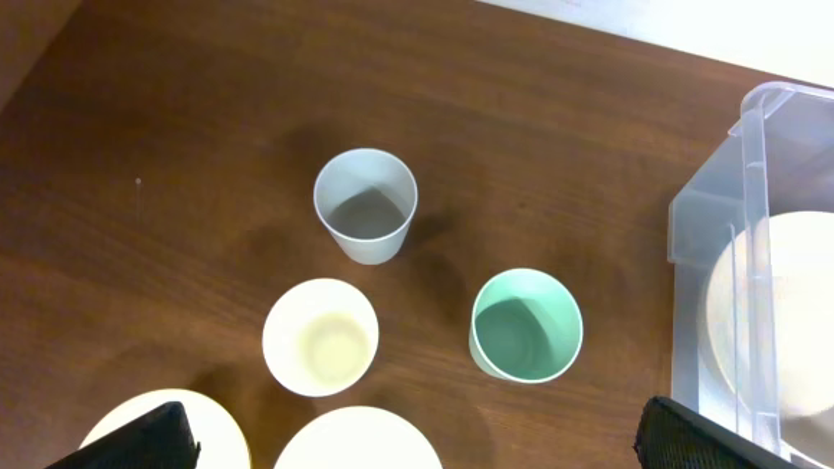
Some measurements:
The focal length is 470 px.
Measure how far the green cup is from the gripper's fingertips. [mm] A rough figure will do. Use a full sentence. The separation between the fingertips and the green cup measures 307 mm.
